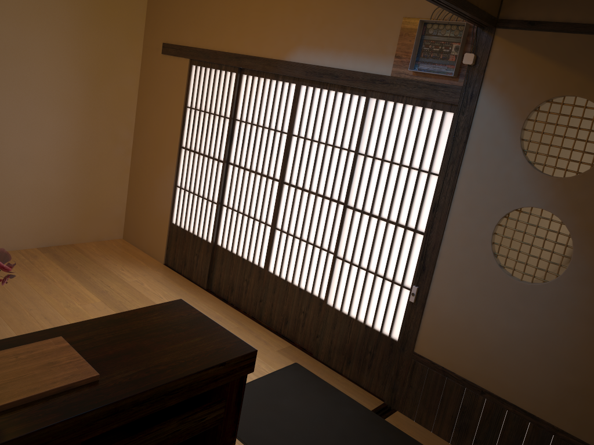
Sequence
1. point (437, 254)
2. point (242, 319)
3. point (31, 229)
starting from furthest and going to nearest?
1. point (31, 229)
2. point (242, 319)
3. point (437, 254)

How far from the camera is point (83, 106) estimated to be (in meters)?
4.89

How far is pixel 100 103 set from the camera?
5.00 m

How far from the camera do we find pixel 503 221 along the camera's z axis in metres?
4.13

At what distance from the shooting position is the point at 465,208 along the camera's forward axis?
3016 millimetres

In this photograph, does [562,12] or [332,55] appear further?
[332,55]

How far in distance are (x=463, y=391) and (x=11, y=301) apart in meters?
3.27

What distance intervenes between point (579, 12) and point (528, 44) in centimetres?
27

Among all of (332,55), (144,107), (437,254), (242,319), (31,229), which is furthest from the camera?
(144,107)

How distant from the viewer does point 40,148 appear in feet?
15.4

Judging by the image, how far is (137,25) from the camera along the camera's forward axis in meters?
5.05

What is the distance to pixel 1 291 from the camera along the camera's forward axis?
13.1 feet

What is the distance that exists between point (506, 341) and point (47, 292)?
340 cm

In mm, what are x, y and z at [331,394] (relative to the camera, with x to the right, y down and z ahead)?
(230, 1252, 3434)

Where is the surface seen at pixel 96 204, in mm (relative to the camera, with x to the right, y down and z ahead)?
(-2057, -35, 5277)

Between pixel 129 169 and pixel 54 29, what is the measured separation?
5.00 ft

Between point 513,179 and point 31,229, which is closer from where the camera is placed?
point 513,179

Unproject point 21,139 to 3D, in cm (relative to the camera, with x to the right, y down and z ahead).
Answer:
(-245, -60, 456)

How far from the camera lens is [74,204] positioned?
5.10 m

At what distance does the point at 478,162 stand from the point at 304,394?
1841 millimetres

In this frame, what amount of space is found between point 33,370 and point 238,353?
67 centimetres

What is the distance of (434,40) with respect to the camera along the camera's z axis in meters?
3.07
